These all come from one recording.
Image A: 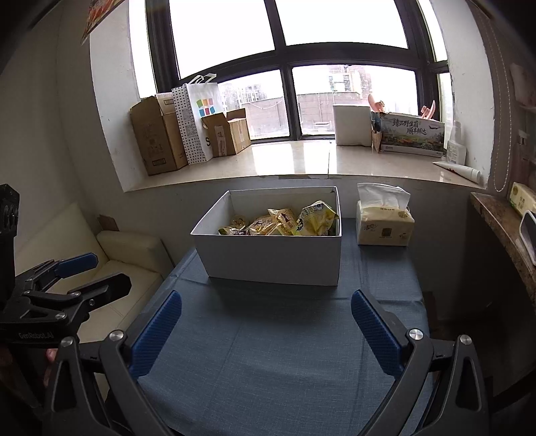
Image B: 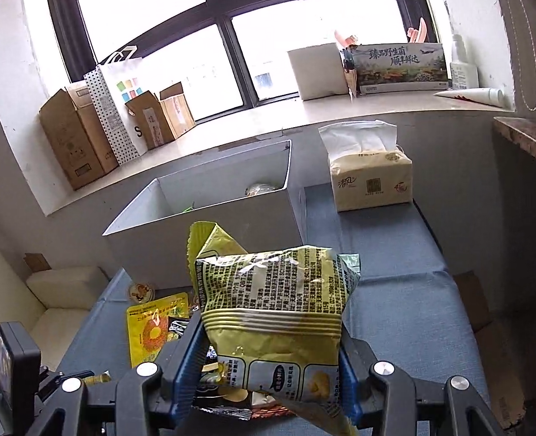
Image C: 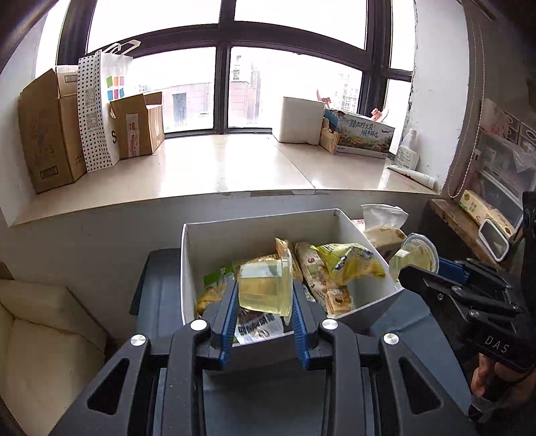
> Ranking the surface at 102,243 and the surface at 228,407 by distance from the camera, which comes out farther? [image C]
The surface at 102,243 is farther.
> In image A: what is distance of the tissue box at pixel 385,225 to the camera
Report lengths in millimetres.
Around 407mm.
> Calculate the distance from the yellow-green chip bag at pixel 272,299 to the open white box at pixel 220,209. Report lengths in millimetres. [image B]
~228mm
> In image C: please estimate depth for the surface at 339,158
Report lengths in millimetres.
Somewhere near 645mm.
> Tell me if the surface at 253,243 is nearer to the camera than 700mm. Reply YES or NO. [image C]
YES.
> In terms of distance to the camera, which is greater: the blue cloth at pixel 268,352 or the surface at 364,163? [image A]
I'd go with the surface at 364,163.
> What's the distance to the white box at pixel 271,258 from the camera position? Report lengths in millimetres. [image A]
375mm.
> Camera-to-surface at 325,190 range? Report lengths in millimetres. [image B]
Roughly 523mm from the viewpoint.
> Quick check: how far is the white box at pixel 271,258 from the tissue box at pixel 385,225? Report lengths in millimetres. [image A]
The distance is about 269mm.
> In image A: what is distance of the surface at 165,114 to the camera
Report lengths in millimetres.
Depth: 740mm.
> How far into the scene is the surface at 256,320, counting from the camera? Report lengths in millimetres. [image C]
The camera is 258mm from the surface at 256,320.
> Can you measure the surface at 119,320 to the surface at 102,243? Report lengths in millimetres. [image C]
They're about 386mm apart.
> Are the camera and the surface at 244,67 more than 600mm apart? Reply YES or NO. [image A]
YES.
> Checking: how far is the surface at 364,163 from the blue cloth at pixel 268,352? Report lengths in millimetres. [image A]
About 587mm.
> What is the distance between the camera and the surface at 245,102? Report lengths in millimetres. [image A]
Depth: 984mm.
